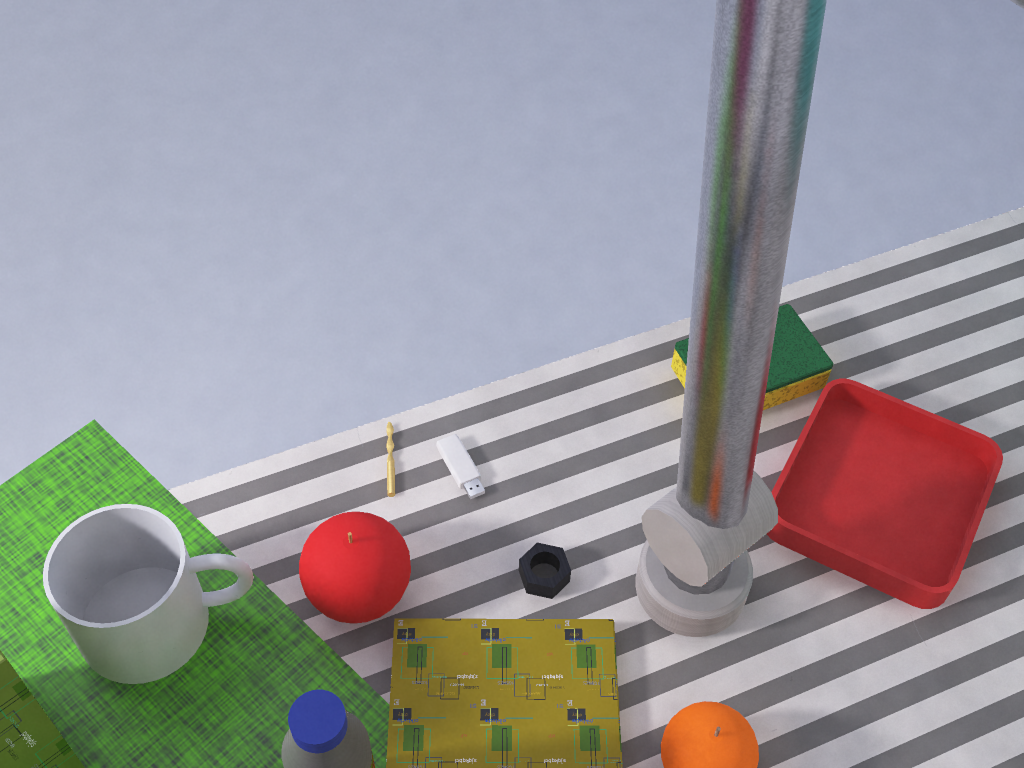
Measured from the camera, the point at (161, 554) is 86 centimeters away.
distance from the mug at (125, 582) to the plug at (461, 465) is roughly 25 centimeters
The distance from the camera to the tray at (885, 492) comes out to 93 centimeters.
